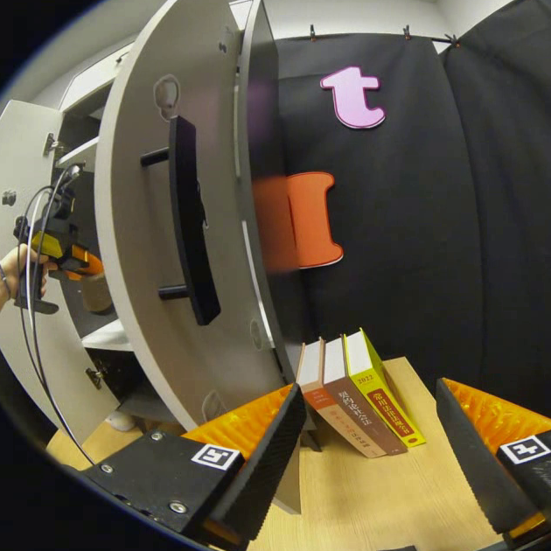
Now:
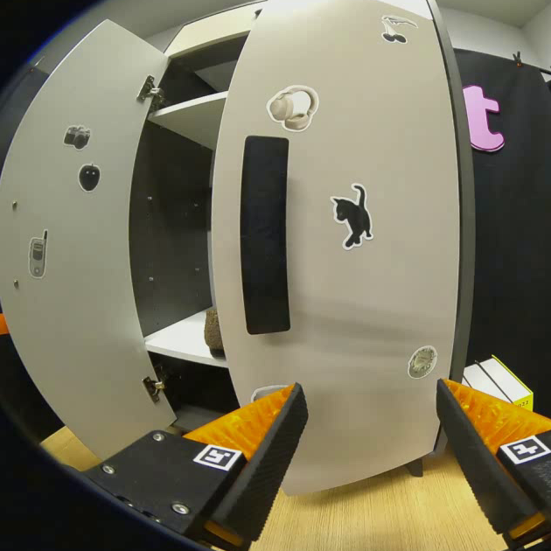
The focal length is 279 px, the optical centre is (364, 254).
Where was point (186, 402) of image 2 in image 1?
[128, 391]
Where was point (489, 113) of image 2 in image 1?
[367, 90]
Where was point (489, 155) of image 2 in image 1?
[368, 131]
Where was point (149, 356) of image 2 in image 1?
[87, 351]
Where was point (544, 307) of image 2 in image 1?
[447, 275]
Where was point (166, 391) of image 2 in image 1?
[106, 380]
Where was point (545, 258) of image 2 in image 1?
[438, 225]
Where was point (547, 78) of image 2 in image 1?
[440, 46]
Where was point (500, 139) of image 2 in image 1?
[380, 114]
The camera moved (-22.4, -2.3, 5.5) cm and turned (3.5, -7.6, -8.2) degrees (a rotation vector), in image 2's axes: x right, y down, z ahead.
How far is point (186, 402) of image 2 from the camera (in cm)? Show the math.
In image 1: (128, 391)
Lens distortion: too large to triangulate
Depth ≈ 43.6 cm
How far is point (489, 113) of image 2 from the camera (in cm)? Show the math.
In image 1: (367, 90)
Lens distortion: too large to triangulate
Depth ≈ 76.2 cm
